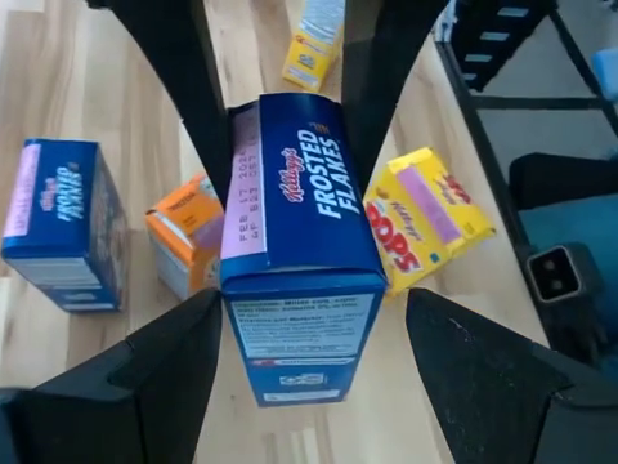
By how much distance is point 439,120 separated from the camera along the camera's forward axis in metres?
0.483

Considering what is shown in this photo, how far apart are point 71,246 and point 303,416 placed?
0.208 m

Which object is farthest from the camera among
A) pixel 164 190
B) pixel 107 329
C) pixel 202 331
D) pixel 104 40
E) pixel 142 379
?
pixel 104 40

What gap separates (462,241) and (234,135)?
17.9cm

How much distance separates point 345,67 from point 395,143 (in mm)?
326

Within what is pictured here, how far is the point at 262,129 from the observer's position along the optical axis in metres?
0.129

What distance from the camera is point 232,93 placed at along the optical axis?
0.430m

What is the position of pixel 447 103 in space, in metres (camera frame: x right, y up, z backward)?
(0.161, 0.149, -0.498)

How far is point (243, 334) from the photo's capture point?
119mm

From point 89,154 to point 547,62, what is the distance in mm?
2231

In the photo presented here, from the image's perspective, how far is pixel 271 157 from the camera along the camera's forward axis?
12.2 cm

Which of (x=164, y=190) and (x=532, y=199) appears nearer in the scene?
(x=164, y=190)

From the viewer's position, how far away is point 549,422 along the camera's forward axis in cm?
6.0

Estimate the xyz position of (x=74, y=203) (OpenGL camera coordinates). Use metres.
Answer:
(-0.125, 0.015, -0.213)

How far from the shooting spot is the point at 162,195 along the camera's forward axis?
0.364 meters

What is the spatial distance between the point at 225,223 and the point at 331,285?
3.3cm

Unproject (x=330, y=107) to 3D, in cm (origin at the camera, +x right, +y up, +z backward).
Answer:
(0.7, 4.1, -13.7)

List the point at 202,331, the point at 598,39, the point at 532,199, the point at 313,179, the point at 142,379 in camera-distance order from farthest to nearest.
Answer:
the point at 598,39 > the point at 532,199 > the point at 313,179 > the point at 202,331 > the point at 142,379

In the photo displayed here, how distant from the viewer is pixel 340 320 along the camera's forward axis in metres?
0.117

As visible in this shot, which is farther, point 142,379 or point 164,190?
point 164,190

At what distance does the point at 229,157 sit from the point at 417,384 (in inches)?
11.41

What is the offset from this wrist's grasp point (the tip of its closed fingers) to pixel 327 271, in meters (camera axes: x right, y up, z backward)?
(0.002, 0.010, 0.005)

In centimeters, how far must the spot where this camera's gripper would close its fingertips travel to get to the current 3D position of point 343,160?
4.4

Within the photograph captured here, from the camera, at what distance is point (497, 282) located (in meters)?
0.408

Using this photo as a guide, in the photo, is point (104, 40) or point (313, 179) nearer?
point (313, 179)

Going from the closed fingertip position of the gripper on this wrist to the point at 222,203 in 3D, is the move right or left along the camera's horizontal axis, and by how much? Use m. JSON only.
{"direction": "left", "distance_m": 0.031}

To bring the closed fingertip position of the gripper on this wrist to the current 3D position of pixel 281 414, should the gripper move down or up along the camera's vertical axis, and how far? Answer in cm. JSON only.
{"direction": "down", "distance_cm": 11.8}
